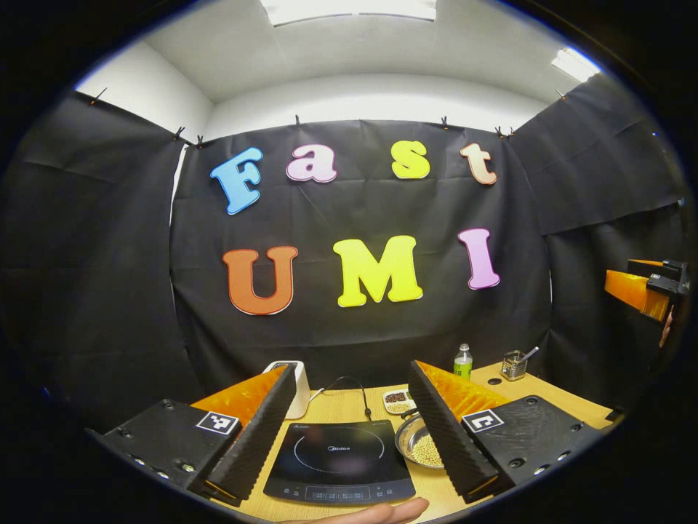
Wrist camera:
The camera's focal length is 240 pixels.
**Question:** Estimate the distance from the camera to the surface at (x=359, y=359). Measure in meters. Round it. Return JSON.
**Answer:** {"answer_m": 0.83}

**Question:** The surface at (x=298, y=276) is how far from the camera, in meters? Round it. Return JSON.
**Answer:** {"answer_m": 0.86}

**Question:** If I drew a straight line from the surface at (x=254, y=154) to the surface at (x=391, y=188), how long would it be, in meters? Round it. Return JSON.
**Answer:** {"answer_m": 0.67}

